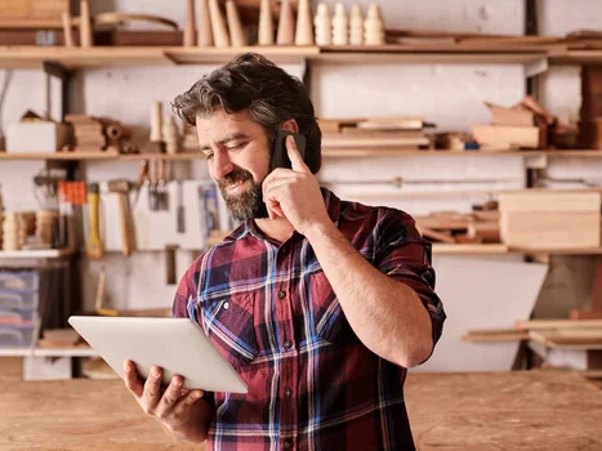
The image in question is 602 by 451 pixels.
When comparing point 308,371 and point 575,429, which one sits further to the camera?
point 575,429

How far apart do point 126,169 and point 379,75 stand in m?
1.46

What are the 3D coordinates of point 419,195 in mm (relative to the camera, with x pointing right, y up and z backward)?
(632, 162, -4031)

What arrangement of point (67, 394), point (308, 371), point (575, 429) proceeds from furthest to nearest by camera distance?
point (67, 394) → point (575, 429) → point (308, 371)

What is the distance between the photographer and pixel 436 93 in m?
4.09

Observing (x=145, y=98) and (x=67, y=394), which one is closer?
(x=67, y=394)

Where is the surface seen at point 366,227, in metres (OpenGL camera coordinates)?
(0.14, 0.00, -1.57)

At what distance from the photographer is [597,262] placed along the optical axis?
12.7 ft

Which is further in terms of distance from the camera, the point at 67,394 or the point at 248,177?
the point at 67,394

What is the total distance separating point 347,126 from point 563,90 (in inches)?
49.7

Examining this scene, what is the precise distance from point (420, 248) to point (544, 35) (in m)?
3.02

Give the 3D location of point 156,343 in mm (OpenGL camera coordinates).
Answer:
(-269, -219, -1392)

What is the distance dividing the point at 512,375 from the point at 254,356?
1375 millimetres

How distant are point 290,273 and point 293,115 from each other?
1.12 feet

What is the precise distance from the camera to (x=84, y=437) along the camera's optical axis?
6.72 feet

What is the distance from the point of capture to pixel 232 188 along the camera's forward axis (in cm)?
158

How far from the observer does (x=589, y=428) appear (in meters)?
2.05

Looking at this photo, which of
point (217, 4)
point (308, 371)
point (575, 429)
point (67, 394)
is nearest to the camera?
point (308, 371)

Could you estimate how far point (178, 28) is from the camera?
4010mm

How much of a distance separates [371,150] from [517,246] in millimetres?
844

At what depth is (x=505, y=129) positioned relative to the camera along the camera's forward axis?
146 inches

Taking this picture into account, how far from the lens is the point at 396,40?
3877 millimetres

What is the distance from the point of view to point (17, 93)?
13.3ft
